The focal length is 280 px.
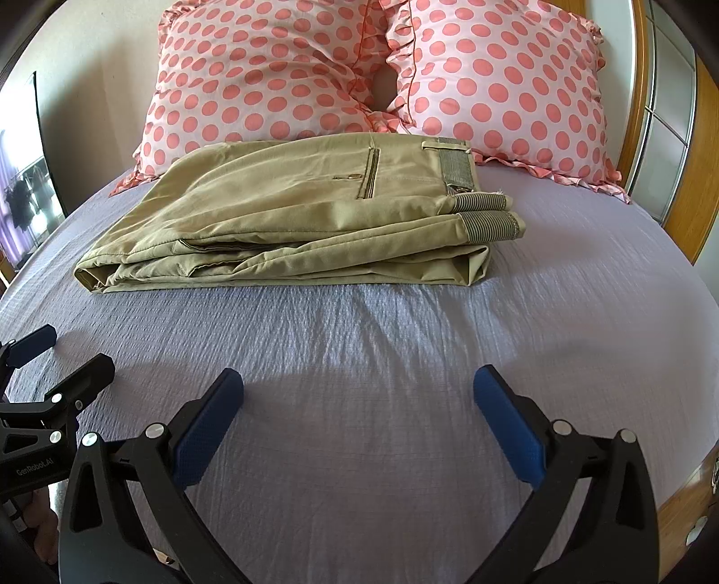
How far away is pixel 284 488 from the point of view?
8.3 cm

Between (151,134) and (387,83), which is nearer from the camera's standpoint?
(151,134)

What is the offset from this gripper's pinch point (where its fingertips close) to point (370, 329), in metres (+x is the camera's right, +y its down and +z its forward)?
(0.004, -0.019, 0.009)

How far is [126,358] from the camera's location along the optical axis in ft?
0.389

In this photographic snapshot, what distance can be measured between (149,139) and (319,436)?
1.725 ft

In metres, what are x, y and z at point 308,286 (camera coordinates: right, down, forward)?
(-0.029, -0.004, 0.160)

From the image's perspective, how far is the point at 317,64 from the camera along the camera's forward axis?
13.17 inches

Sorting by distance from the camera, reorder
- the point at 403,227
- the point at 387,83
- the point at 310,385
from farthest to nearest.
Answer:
the point at 387,83 > the point at 403,227 > the point at 310,385

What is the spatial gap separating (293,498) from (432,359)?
0.086 m

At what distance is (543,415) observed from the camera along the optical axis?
69 mm

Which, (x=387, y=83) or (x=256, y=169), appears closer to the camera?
(x=256, y=169)

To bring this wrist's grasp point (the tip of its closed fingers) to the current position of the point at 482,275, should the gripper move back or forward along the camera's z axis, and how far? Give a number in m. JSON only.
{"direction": "forward", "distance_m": 0.028}

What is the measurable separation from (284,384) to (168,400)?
0.204ft

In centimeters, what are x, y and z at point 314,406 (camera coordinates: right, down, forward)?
(-1.9, 4.7, 10.8)

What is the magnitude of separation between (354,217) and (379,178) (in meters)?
0.098

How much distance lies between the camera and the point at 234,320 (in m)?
0.142

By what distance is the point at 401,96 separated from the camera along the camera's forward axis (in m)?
0.355

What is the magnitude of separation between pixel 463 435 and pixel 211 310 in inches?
5.78

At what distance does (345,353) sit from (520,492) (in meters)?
0.102

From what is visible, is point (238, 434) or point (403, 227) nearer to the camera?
point (238, 434)

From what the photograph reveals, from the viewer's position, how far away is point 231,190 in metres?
0.220

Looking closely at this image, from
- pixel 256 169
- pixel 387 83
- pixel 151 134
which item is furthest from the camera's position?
pixel 387 83

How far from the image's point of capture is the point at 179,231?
5.38 inches

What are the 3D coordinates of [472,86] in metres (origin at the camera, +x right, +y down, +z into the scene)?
(0.153, -0.283, 0.277)

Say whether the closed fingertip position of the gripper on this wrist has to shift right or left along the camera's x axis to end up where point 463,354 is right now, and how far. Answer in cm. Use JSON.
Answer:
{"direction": "right", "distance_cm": 4.9}

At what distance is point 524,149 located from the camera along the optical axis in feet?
1.013

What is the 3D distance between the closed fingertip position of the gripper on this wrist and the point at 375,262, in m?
0.059
